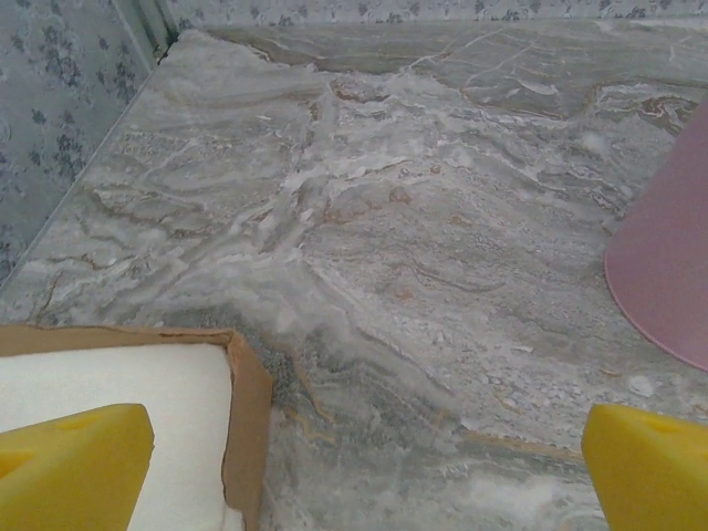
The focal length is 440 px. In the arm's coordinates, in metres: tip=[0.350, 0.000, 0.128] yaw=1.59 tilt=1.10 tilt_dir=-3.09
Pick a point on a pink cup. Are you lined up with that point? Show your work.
Pink cup: at (669, 254)
Going straight down, the gripper lands at: (384, 509)
Error right in the image ≈ 0.129 m
Error up in the image ≈ 0.089 m
Image right, in the arm's axes = (cos(yaw), sin(yaw)) = (cos(1.59), sin(1.59)) = (-0.019, 1.000)
Image up, in the arm's axes = (-sin(yaw), cos(yaw)) = (-1.000, -0.019)
Move = error right · image right + error up · image up = 0.129 · (-0.019, 1.000) + 0.089 · (-1.000, -0.019) = (-0.091, 0.127) m
Target = tip + move = (0.350, 0.000) + (-0.091, 0.127) = (0.259, 0.127) m
Distance to move = √((-0.091)² + 0.127²) = 0.156 m
Lined up (within 0.02 m)? 0.156 ≥ 0.02, so no
